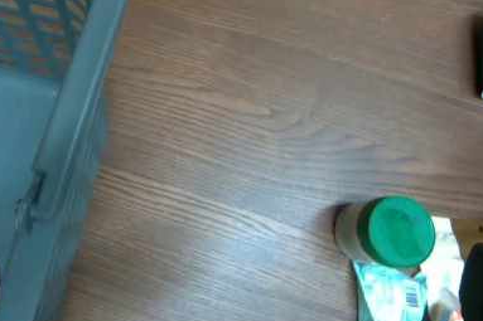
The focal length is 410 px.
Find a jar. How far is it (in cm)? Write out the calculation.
Location: (384, 225)
Endpoints: (334, 232), (434, 232)
Apparent size = 434 − 334 = 100 px
True size ≈ 9.8 cm
Distance = focal length × true size ÷ apparent size = 410 × 9.8 ÷ 100 = 40.2 cm
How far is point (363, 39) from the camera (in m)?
0.523
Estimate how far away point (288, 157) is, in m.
0.472
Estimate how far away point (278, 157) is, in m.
0.471
